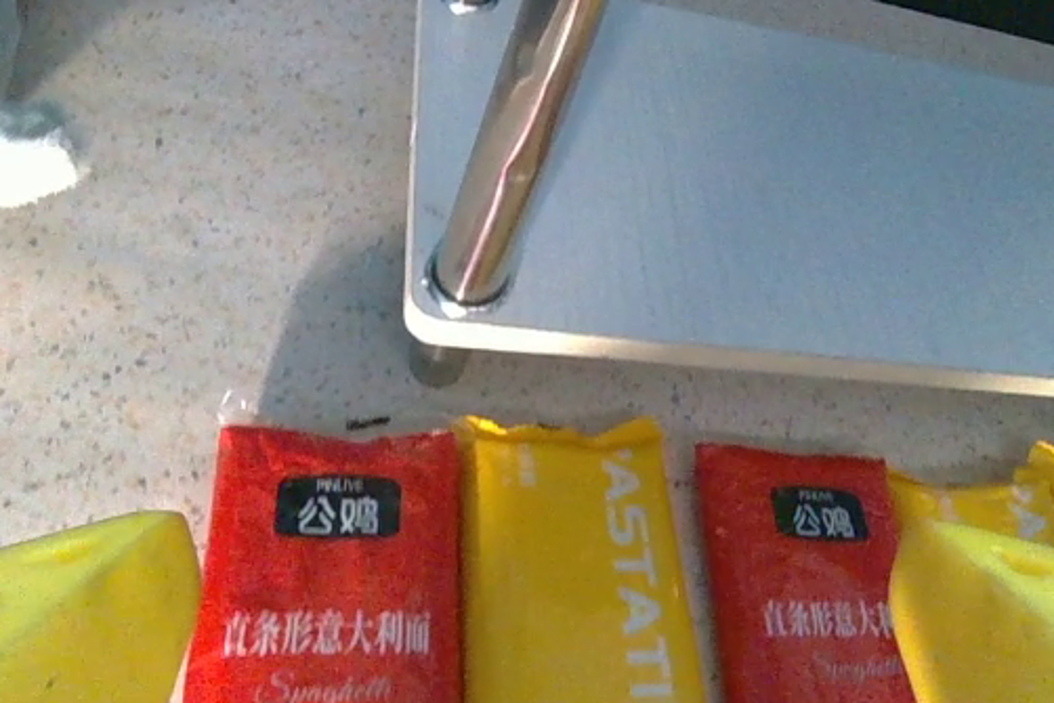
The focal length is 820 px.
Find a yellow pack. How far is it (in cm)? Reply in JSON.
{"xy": [584, 674], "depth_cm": 26.2}
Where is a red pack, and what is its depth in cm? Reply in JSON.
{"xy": [324, 664], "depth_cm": 24.0}
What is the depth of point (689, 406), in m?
0.36
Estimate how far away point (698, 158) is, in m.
0.36
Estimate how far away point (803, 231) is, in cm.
34.8
